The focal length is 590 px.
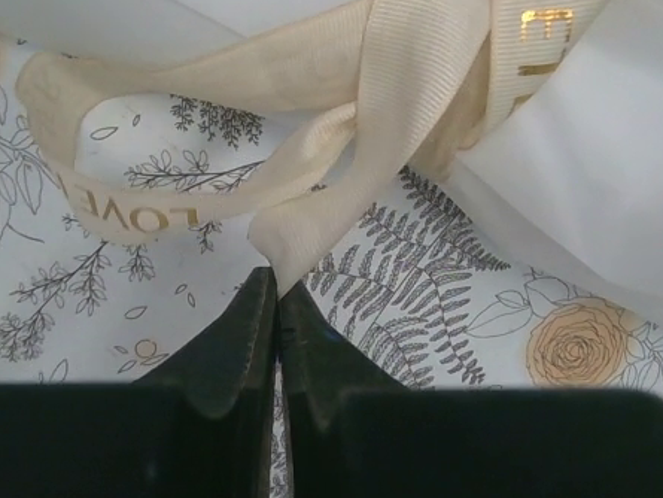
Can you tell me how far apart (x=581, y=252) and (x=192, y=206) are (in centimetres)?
10.7

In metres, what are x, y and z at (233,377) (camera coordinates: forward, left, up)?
(0.081, 0.014, -0.018)

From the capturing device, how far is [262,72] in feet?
0.420

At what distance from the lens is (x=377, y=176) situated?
133mm

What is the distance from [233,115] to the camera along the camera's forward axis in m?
0.185

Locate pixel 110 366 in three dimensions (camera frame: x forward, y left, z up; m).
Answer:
(0.204, 0.078, -0.041)

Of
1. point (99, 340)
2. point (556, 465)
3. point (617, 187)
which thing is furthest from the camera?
point (99, 340)

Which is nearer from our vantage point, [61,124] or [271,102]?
[271,102]

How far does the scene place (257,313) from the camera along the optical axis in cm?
10.7

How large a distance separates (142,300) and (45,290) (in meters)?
0.033

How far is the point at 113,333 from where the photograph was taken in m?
0.201

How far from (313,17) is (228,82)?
0.027 meters

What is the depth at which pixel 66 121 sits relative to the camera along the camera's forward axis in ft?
0.581

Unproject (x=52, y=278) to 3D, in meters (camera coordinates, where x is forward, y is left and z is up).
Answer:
(0.192, 0.095, -0.010)

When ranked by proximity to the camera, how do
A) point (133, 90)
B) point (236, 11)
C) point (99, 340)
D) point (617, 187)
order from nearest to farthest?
point (236, 11), point (617, 187), point (133, 90), point (99, 340)

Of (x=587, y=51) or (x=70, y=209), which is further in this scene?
(x=70, y=209)

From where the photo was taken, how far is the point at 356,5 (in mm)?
116

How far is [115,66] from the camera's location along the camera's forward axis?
0.512 ft

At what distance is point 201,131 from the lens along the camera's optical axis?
0.186 metres

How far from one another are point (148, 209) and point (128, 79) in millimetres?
39

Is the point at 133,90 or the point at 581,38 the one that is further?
the point at 133,90

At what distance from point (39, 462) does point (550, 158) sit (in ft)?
0.411

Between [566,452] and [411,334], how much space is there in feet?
0.610
